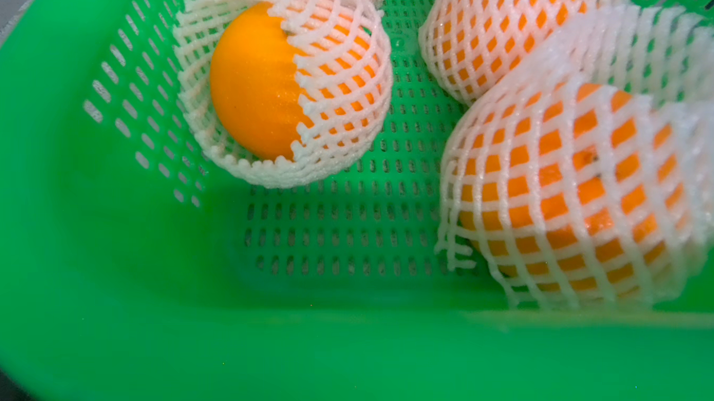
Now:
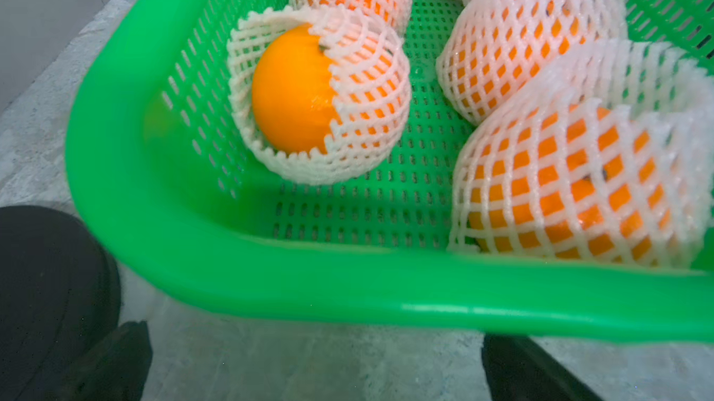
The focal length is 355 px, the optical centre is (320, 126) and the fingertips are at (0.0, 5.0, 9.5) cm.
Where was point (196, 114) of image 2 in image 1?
[137, 120]
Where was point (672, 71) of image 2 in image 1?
[685, 40]
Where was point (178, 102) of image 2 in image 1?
[110, 110]
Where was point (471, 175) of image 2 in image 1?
[461, 170]
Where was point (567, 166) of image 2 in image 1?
[573, 166]
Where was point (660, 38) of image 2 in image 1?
out of view
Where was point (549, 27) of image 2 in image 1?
out of view
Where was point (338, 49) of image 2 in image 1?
[304, 34]
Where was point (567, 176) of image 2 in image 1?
[573, 177]
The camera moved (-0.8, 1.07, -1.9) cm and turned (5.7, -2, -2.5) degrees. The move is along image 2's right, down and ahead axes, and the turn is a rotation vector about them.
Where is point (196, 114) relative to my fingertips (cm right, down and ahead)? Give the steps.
In image 1: (137, 120)
Lens distortion: small
Without the rotation = (137, 120) rotated by (-5.7, 2, 2.5) degrees = (152, 148)
Parallax in x = 152 - 196 = -44 px
Pixels from centre = 152 - 320 = -168 px
Depth = (focal length · move right - pixels from centre · move ahead) / parallax = (355 · (-0.8) - (-168) · (-1.9)) / (-44) = (-284 - 319.2) / (-44) = -603.2 / (-44) = 13.7 cm
Right of the camera = (x - centre x) · depth / focal length = (196 - 320) · 13.7 / 355 = -4.8 cm
Down from the camera = (y - centre y) · depth / focal length = (114 - 126) · 13.7 / 355 = -0.5 cm
From the fingertips = (right, down, depth) - fingertips = (-4.8, -0.5, 13.7) - (0.0, 5.0, 9.5) = (-4.8, -5.5, 4.2) cm
If I closed now, would that point be between the fingertips? no
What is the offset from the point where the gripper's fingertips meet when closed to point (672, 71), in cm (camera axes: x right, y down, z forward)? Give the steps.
In image 1: (685, 40)
Lens distortion: small
Without the rotation = (685, 40) rotated by (-5.7, 2, 2.5) degrees = (708, 91)
Parallax in x = 708 - 672 = 36 px
Pixels from centre = 708 - 320 = 388 px
Depth = (focal length · move right - pixels from centre · move ahead) / parallax = (355 · (-0.8) - 388 · (-1.9)) / 36 = (-284 - (-737.2)) / 36 = 453.2 / 36 = 12.6 cm
Right of the camera = (x - centre x) · depth / focal length = (672 - 320) · 12.6 / 355 = 12.5 cm
Down from the camera = (y - centre y) · depth / focal length = (71 - 126) · 12.6 / 355 = -2.0 cm
From the fingertips = (right, down, depth) - fingertips = (12.5, -2.0, 12.6) - (0.0, 5.0, 9.5) = (12.5, -7.0, 3.1) cm
If I closed now, would that point be between the fingertips? no
